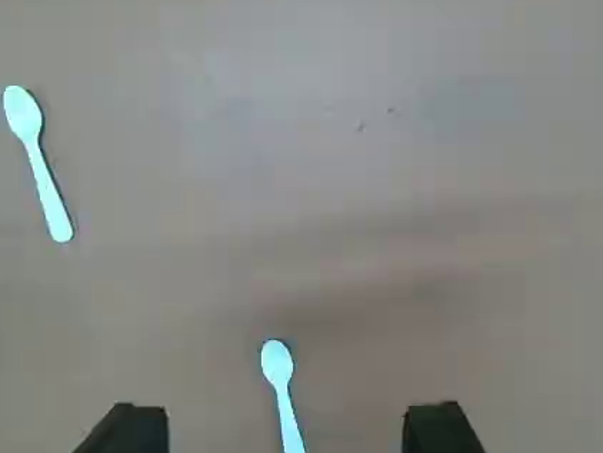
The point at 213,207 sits 22.5 in from the camera.
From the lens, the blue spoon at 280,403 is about 23.6 in away.
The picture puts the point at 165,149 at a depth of 22.2 in.
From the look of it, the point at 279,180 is 22.2 in from the camera.
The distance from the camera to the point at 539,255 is 22.4 in.
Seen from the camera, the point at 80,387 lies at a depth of 23.9 in.
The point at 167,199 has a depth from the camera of 22.5 in.
